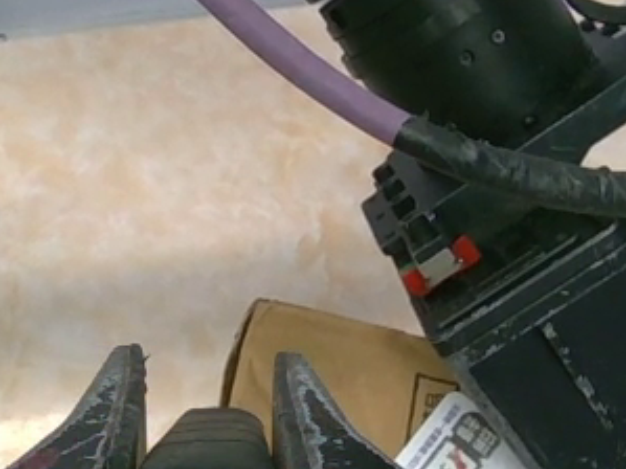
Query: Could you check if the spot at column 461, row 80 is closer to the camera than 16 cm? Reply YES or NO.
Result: NO
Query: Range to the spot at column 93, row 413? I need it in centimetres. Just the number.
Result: 11.0
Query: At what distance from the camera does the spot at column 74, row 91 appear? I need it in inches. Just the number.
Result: 24.3
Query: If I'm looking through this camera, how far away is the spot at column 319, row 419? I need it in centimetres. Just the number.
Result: 11.1
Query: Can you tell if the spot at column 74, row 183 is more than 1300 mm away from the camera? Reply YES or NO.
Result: NO
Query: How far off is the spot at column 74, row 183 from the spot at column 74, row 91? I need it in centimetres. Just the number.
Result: 7.8
